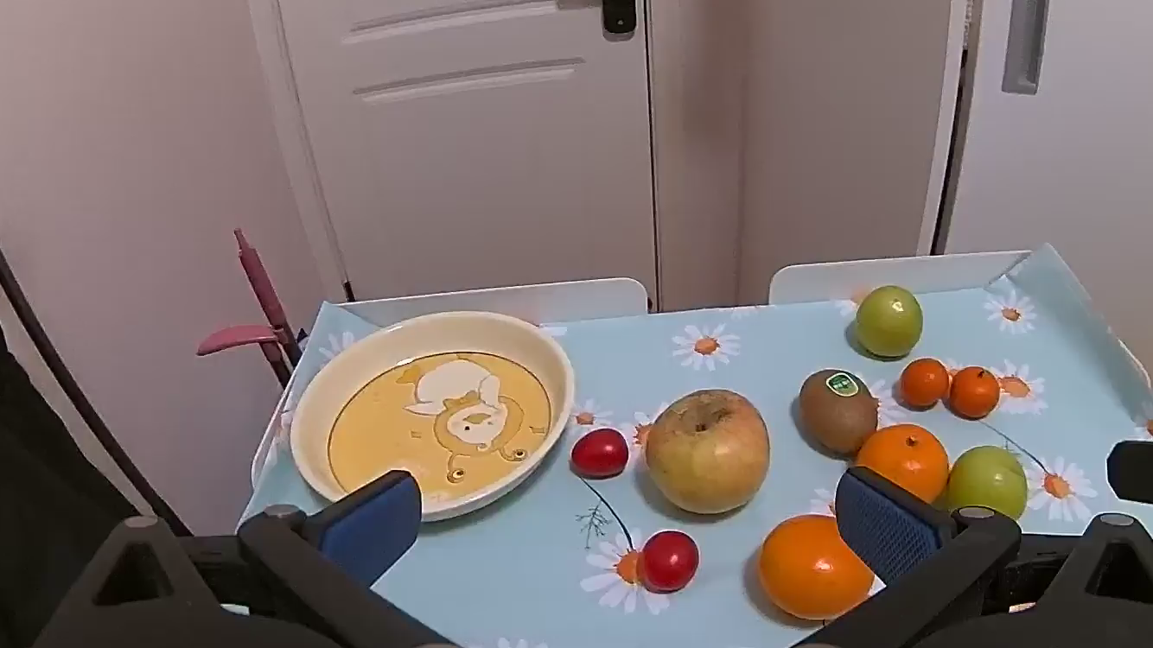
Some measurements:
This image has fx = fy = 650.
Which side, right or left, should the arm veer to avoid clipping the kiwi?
left
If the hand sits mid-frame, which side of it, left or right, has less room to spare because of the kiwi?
right
